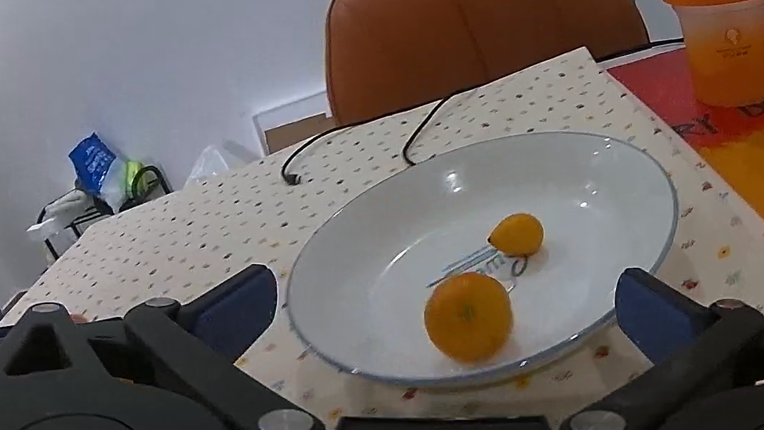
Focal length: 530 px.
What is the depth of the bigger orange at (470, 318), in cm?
23.6
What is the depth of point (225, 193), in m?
0.56
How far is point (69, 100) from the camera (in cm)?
177.9
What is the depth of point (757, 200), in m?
0.27
